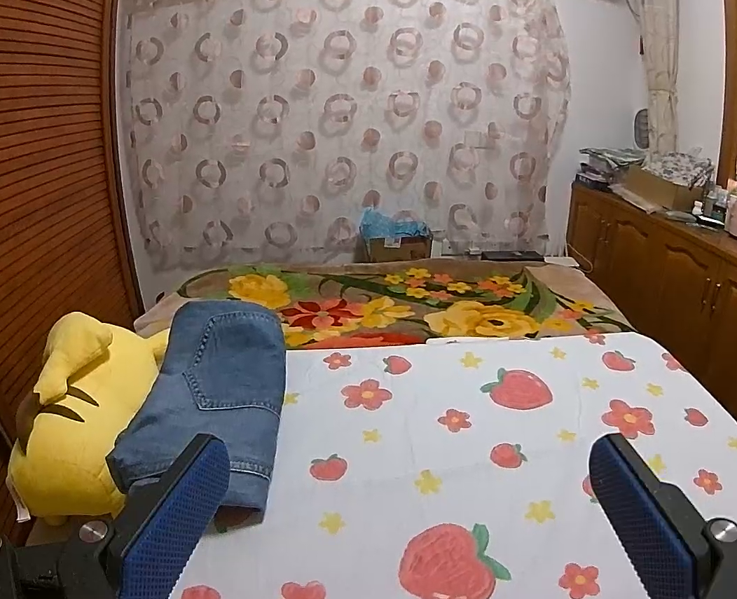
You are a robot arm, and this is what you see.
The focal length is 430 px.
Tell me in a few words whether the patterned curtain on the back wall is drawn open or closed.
Drawn closed

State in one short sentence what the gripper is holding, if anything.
The gripper isn't holding anything.

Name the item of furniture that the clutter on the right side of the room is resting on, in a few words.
A wooden cabinet

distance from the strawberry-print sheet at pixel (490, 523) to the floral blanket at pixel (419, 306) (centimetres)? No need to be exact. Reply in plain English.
Around 94 cm, point to point.

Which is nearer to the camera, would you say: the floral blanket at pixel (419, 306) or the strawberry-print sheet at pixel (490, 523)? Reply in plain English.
It's the strawberry-print sheet.

